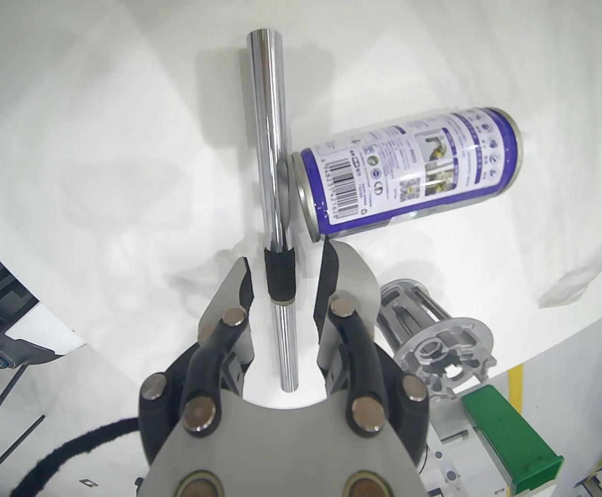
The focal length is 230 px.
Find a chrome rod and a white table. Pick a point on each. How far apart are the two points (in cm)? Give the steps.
Chrome rod: pixel (267, 141), depth ≈ 11.0 cm
White table: pixel (117, 141), depth ≈ 12.0 cm
Difference across the image ≈ 8.4 cm
Depth difference = 12.0 − 11.0 = 1.0 cm
Total distance = √(difference across the image² + depth difference²) = √(8.4² + 1.0²) = 8.5 cm
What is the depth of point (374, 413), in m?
0.056
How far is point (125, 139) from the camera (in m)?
0.119
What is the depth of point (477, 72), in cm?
11.4
